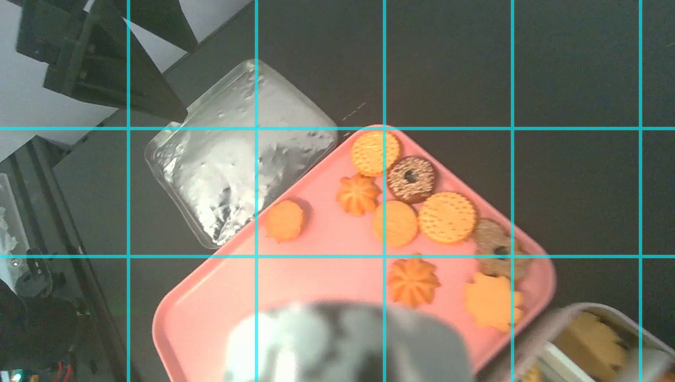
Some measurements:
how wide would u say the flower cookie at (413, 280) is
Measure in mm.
40 mm
